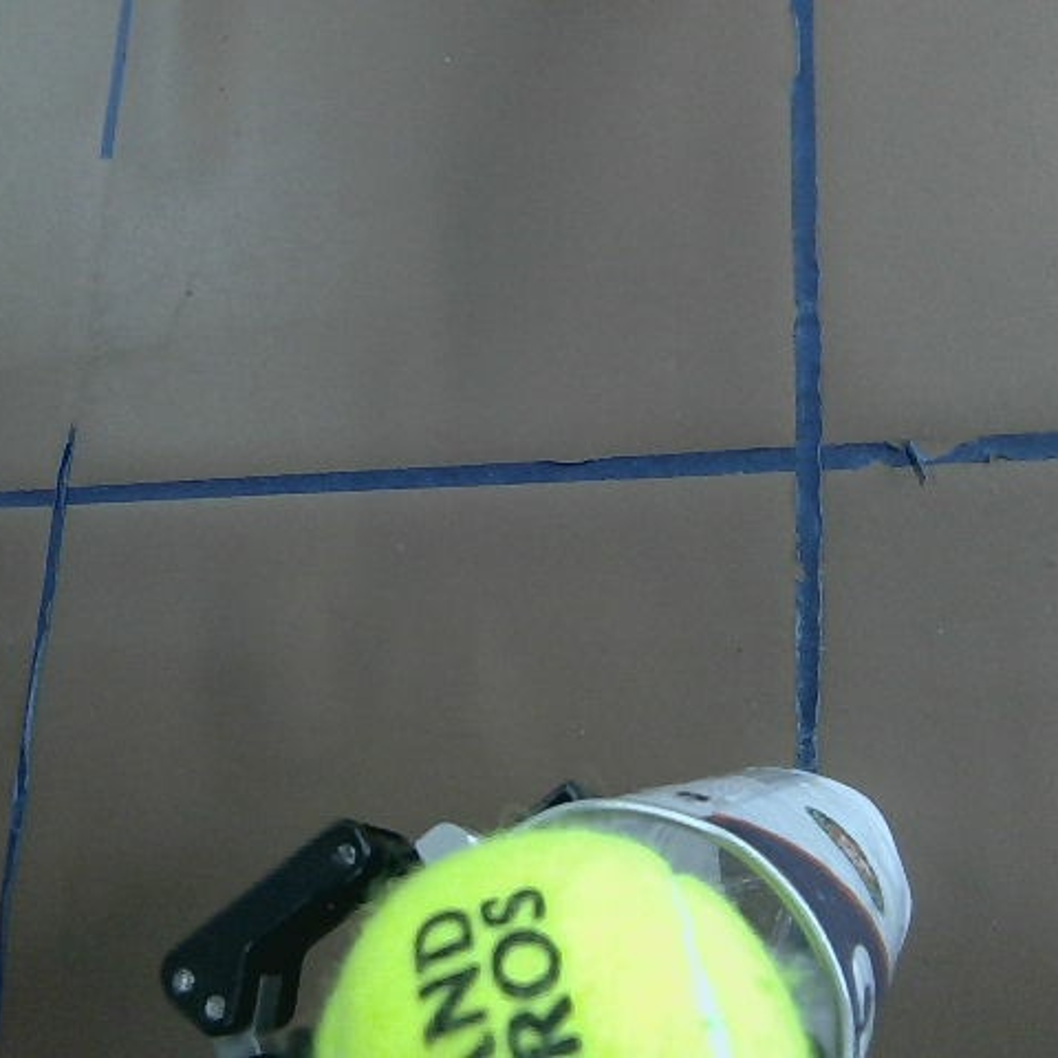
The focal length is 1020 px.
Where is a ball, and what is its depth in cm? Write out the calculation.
Pixel: (541, 942)
Edges: (355, 943), (761, 943)
Size in the image = 761 - 355 = 406 px
Actual size ~ 5.9 cm
Distance = focal length * actual size / size in the image = 1020 * 5.9 / 406 = 14.8 cm
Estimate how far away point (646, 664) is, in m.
0.408
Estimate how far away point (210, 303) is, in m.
0.550
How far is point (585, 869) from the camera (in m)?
0.145
